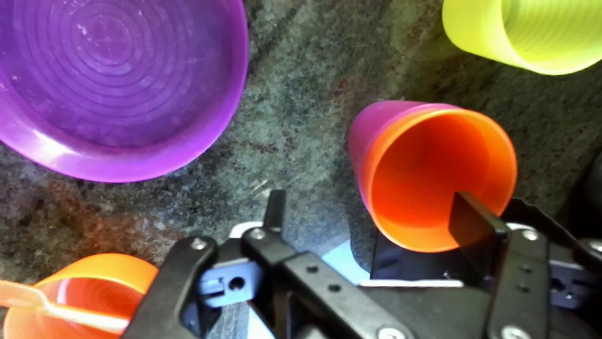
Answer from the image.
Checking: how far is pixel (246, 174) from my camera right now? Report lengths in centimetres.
approximately 27.0 cm
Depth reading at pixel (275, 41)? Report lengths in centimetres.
approximately 23.9 cm
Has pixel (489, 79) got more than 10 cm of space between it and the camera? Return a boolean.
true
